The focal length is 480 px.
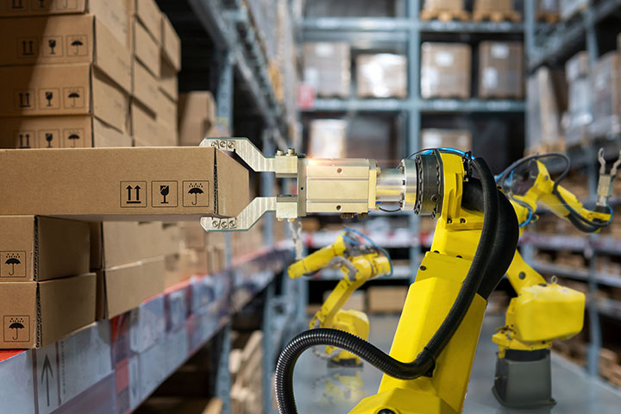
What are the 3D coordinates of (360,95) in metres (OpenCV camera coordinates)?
(0.64, -1.43, 6.07)

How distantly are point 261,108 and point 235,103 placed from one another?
24cm

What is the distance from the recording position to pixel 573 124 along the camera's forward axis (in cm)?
454

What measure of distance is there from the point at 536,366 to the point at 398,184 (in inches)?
16.1

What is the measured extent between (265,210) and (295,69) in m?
5.11

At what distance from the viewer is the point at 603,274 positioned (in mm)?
4184

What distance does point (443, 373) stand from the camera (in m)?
0.67

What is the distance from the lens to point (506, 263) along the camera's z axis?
2.21ft

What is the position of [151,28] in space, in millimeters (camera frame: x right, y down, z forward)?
(-454, -509, 1357)

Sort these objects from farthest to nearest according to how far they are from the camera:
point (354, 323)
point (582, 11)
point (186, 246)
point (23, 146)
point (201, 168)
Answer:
1. point (582, 11)
2. point (186, 246)
3. point (23, 146)
4. point (354, 323)
5. point (201, 168)

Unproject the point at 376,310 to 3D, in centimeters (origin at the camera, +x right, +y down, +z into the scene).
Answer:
(14, 22, 104)

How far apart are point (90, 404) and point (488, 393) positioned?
0.75 metres

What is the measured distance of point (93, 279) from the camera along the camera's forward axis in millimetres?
903

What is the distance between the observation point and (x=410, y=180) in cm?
67

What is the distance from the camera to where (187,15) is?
7.14 ft

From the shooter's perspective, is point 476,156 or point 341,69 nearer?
point 476,156

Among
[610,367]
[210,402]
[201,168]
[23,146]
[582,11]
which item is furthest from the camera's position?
[582,11]

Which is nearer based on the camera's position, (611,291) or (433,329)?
(433,329)

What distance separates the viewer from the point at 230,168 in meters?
0.68

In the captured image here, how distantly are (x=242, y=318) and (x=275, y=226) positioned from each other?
0.83 meters

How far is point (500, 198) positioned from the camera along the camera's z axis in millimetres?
669

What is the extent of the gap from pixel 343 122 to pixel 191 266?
439 centimetres

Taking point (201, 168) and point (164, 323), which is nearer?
point (201, 168)
